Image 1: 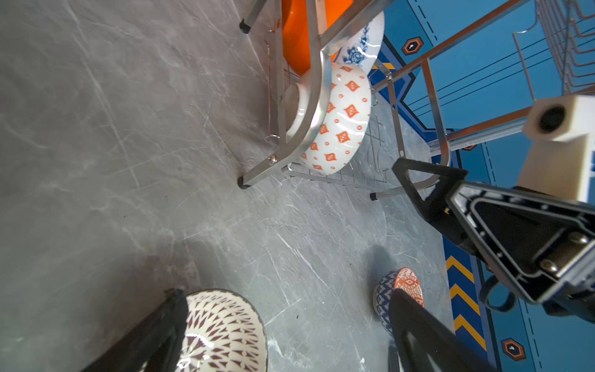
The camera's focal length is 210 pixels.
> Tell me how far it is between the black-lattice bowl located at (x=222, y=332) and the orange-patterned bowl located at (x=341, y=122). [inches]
About 8.5 inches
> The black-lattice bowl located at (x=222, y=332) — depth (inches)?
About 7.8 inches
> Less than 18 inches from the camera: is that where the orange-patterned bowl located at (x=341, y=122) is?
Yes
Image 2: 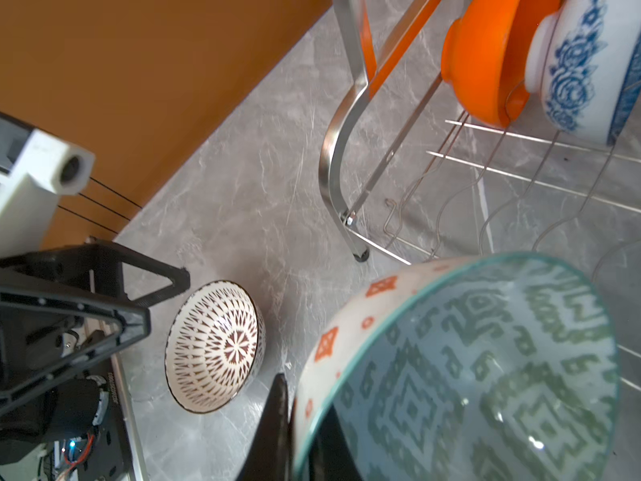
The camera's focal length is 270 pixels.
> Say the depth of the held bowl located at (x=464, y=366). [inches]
About 5.1 inches
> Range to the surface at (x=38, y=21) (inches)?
About 12.7 inches
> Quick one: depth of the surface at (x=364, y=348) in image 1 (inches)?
About 13.7 inches
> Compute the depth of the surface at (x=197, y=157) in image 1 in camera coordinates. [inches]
About 9.3 inches
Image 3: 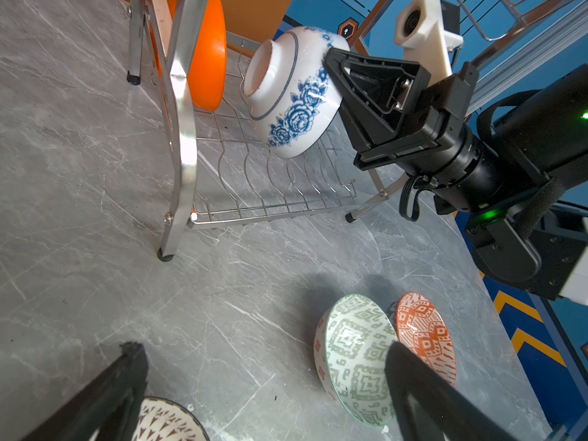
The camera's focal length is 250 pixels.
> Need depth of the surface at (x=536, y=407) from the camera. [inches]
About 22.1 inches
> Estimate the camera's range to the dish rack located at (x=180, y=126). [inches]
About 5.7 inches
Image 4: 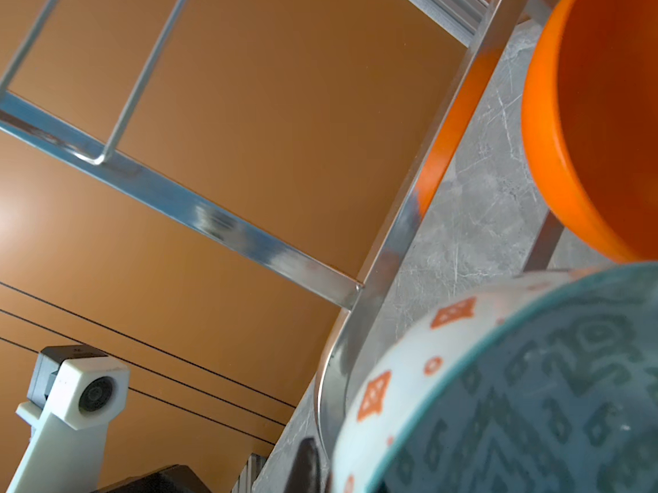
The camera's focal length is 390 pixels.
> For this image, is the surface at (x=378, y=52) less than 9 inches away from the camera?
No
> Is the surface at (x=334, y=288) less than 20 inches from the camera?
Yes
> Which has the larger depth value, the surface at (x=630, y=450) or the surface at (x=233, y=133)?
The surface at (x=233, y=133)
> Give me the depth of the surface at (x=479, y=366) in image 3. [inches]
About 19.7 inches
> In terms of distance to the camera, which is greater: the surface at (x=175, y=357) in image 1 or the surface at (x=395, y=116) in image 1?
The surface at (x=395, y=116) in image 1
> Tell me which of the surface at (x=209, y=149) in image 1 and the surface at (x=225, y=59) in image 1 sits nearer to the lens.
The surface at (x=209, y=149) in image 1
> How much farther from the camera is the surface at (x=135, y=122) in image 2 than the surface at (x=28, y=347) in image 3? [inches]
11.4 inches
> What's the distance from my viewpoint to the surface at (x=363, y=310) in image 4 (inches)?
About 6.5 inches
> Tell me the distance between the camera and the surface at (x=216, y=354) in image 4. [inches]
About 24.3 inches
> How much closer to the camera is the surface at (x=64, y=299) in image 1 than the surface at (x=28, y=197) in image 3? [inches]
1.6 inches
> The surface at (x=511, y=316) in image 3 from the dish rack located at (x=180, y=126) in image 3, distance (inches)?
About 32.8 inches
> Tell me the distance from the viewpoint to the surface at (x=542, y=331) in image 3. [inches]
About 24.6 inches
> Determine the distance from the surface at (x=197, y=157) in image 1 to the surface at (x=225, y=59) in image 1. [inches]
About 5.6 inches
